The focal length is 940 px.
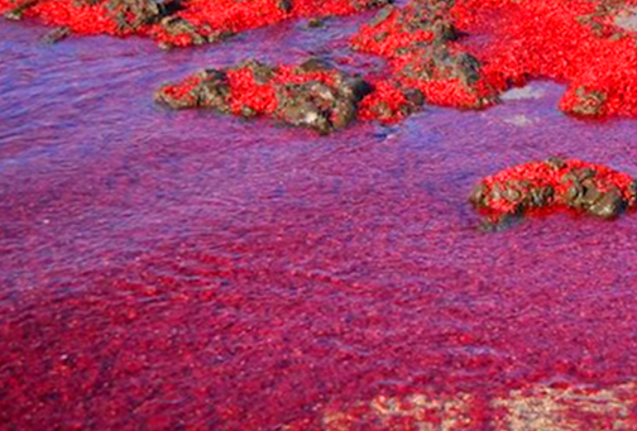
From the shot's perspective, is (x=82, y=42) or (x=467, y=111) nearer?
(x=467, y=111)

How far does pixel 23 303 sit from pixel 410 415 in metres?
8.87

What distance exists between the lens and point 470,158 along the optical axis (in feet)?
88.8

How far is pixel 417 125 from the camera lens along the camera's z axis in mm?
29257

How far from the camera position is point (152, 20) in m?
37.5

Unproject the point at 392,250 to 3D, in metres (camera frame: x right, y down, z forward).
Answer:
(1.77, 0.84, 22.51)

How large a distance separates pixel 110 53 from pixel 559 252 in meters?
19.8

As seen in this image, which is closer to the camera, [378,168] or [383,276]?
[383,276]

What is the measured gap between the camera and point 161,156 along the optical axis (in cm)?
2732

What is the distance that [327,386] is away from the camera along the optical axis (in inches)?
718

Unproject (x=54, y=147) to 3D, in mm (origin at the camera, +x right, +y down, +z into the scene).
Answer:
(-7770, -2014, 27851)

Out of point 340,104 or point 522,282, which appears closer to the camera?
point 522,282

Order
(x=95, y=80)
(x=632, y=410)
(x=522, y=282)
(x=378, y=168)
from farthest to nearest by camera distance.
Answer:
1. (x=95, y=80)
2. (x=378, y=168)
3. (x=522, y=282)
4. (x=632, y=410)

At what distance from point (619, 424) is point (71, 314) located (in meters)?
11.3

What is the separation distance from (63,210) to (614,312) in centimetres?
1376

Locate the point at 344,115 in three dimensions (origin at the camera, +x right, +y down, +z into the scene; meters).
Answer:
(0.80, -3.09, 29.13)

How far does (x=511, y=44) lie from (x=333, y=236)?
1512cm

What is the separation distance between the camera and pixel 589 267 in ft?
72.0

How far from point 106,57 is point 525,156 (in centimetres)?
1629

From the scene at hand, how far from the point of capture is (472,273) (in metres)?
21.7

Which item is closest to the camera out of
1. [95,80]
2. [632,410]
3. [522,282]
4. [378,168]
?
[632,410]

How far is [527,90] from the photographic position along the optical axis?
104 ft

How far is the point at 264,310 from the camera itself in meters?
20.4
